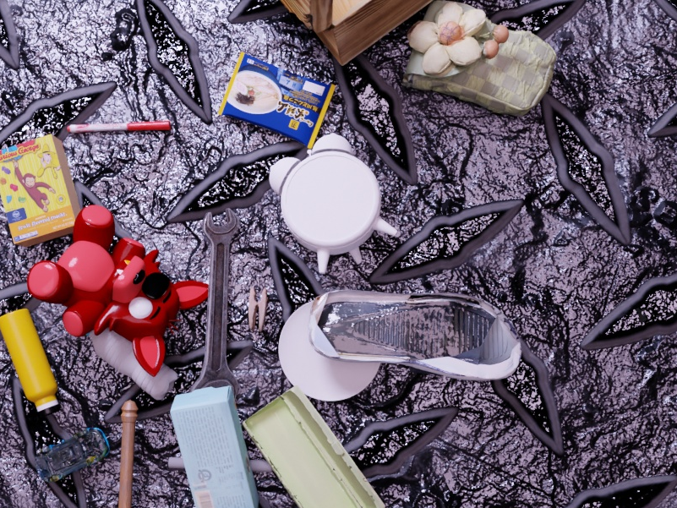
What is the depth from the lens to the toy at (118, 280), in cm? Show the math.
Opposite edges: (30, 269), (162, 367)
Actual size across the line of sight ≈ 21.1 cm
Size in the image = √((162 − 30)² + (367 − 269)²) = 164 px
Focal length ≈ 780 px
Distance from the camera = focal length × actual size ÷ size in the image = 780 × 21.1 ÷ 164 = 100.4 cm
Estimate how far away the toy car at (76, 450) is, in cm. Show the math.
Opposite edges: (37, 469), (107, 438)
Actual size across the line of sight ≈ 10.3 cm
Size in the image = √((107 − 37)² + (469 − 438)²) = 77 px
Distance from the camera = focal length × actual size ÷ size in the image = 780 × 10.3 ÷ 77 = 104.3 cm
